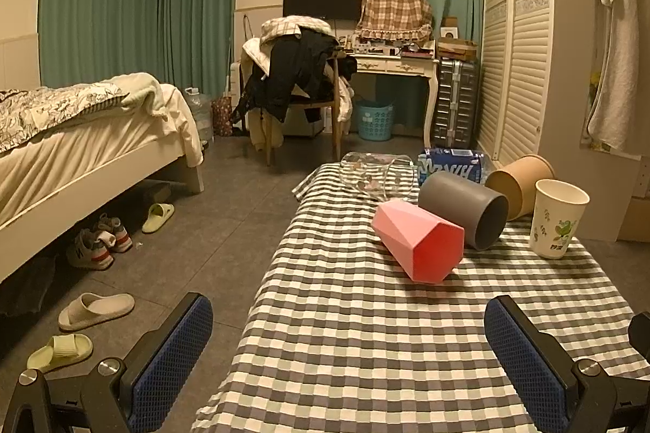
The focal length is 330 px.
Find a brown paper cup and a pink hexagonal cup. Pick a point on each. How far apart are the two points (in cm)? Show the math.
Brown paper cup: at (516, 180), depth: about 39.9 cm
Pink hexagonal cup: at (424, 243), depth: about 29.1 cm
Offset across the image: about 16.9 cm
Depth offset = 39.9 - 29.1 = 10.8 cm
Straight-line distance = sqrt(offset across the image^2 + depth offset^2) = sqrt(16.9^2 + 10.8^2) = 20.1 cm
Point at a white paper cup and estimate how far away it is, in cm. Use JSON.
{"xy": [559, 206], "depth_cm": 31.6}
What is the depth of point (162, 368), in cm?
7.1
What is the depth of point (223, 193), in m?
1.70
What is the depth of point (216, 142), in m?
2.55
